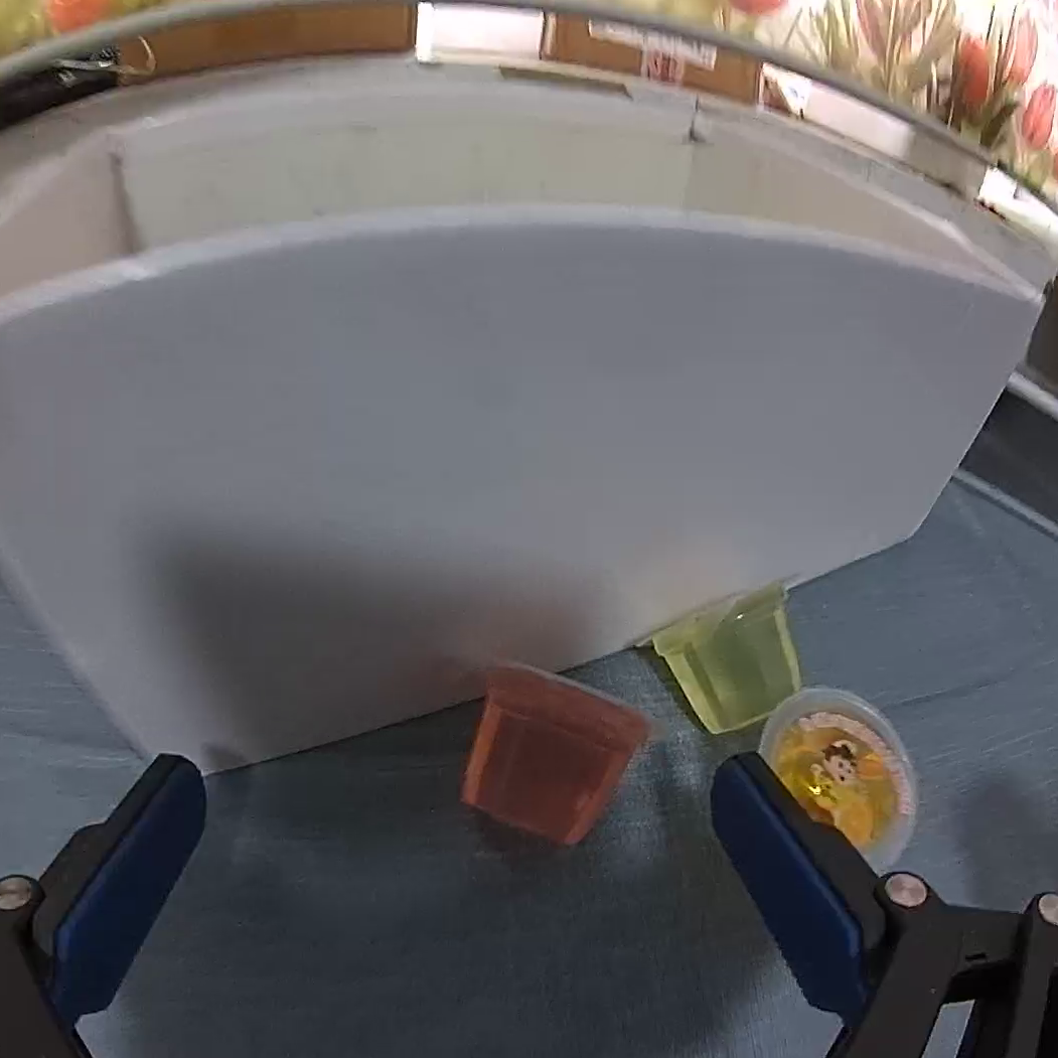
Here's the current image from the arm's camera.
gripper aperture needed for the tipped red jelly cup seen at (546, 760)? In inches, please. About 1.2 in
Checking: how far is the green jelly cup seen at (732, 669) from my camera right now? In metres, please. About 0.139 m
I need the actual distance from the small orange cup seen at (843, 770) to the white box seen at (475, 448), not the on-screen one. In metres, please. About 0.107 m
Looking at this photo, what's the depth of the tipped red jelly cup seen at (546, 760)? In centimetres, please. About 12.0 cm
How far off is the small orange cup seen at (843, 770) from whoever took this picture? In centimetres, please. About 11.6 cm
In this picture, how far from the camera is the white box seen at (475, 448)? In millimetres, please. About 90 mm
